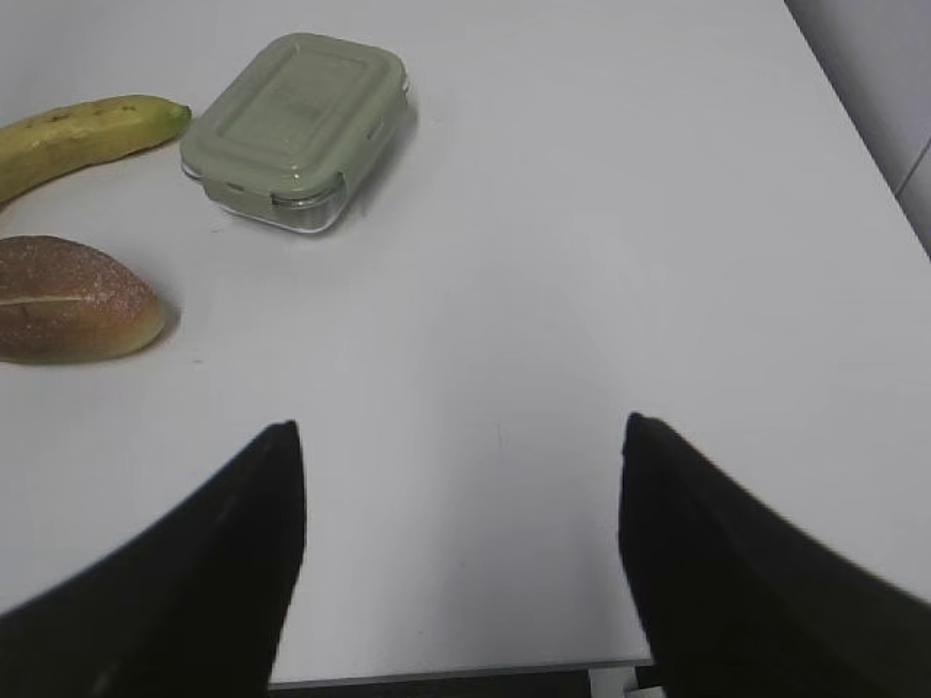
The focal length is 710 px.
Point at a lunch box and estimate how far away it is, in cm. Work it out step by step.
Pixel: (298, 131)
Edges: (236, 78), (369, 175)
Size in pixels = √((369 - 236)² + (175 - 78)²) = 165 px
True size ≈ 10.7 cm
Distance = focal length × true size / size in pixels = 710 × 10.7 / 165 = 46.0 cm
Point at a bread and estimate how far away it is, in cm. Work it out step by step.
Pixel: (73, 298)
Edges: (84, 246), (84, 362)
Size in pixels = 362 - 246 = 116 px
True size ≈ 6.1 cm
Distance = focal length × true size / size in pixels = 710 × 6.1 / 116 = 37.3 cm
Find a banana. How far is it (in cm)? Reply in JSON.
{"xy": [80, 138], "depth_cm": 47.1}
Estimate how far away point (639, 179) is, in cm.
47.0
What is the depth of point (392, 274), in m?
0.432
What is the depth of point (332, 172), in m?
0.405
